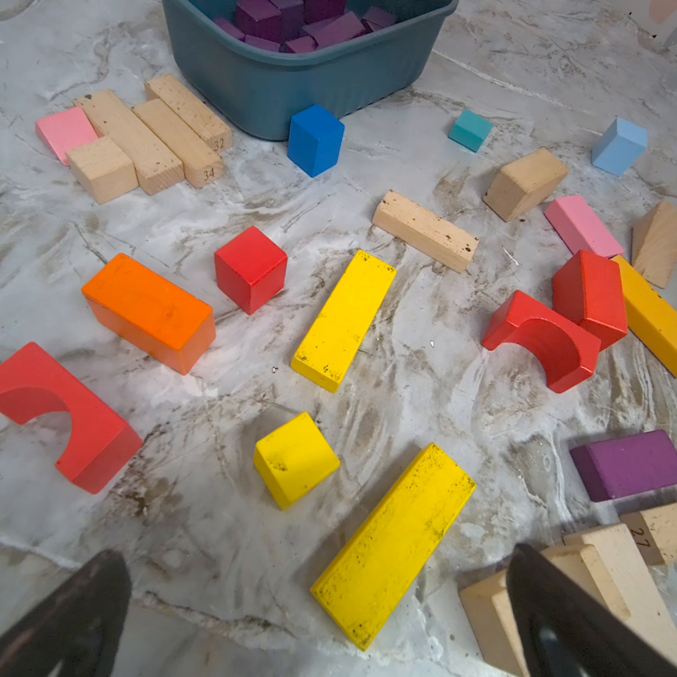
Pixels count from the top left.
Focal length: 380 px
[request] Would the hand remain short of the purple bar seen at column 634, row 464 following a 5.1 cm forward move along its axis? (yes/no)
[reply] yes
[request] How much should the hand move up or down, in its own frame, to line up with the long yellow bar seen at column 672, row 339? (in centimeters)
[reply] The gripper should go 2.2 cm down.
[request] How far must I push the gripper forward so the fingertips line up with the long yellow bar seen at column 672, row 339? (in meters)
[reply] 0.168 m along the approach axis.
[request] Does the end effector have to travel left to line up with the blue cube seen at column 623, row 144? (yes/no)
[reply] no
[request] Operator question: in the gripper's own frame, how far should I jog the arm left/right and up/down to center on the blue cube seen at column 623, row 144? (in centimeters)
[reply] You'd move 27.7 cm right and 8.8 cm up.
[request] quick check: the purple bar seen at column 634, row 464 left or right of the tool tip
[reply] I'd say right.
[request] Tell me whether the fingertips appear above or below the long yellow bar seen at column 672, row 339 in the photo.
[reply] In the photo, the fingertips are below the long yellow bar seen at column 672, row 339.
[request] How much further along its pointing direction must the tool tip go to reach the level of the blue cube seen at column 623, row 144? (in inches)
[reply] Something like 12.7 in.
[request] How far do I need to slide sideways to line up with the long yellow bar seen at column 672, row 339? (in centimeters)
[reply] About 23.8 cm right, I think.
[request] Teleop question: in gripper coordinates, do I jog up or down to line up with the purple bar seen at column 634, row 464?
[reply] The gripper should go down.
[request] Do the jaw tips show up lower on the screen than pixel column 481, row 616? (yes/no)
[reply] No.
